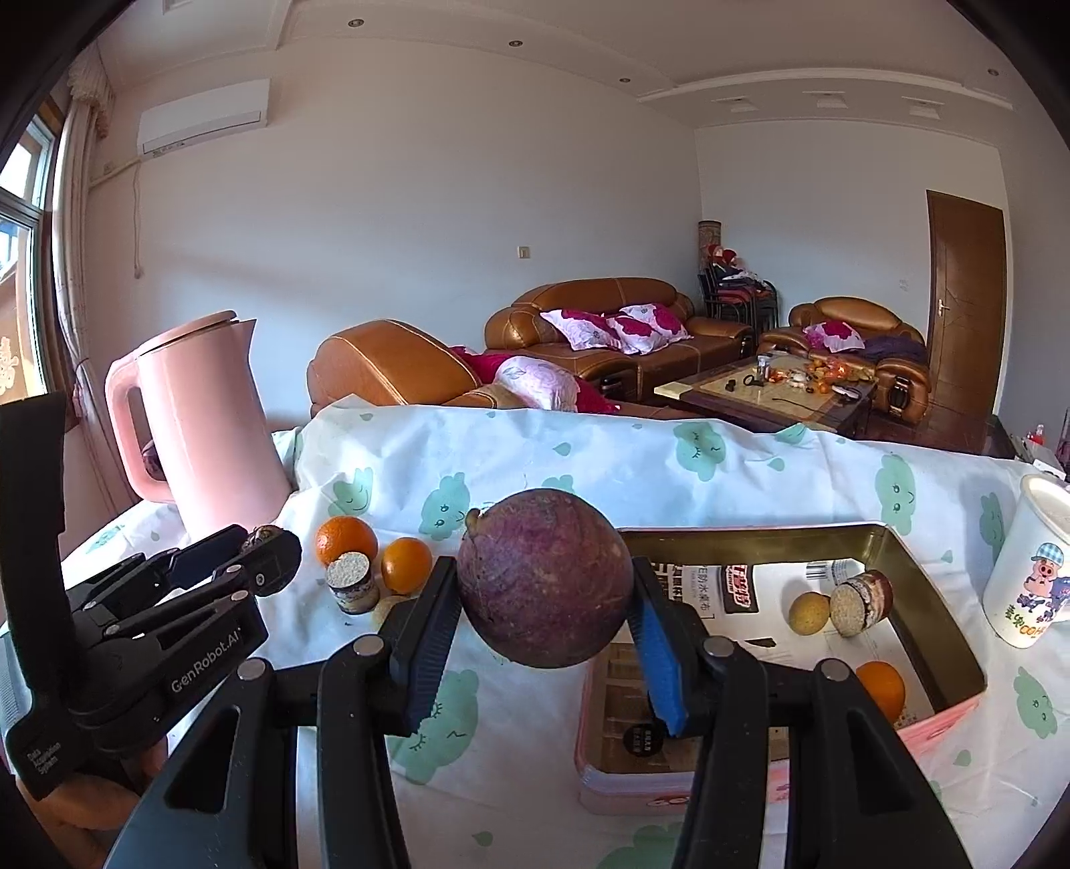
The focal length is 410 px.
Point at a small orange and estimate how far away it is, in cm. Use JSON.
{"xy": [340, 535], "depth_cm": 26.2}
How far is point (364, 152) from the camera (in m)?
1.764
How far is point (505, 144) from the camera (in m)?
2.288
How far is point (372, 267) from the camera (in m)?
2.084
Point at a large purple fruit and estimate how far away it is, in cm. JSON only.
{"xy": [544, 571], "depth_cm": 9.1}
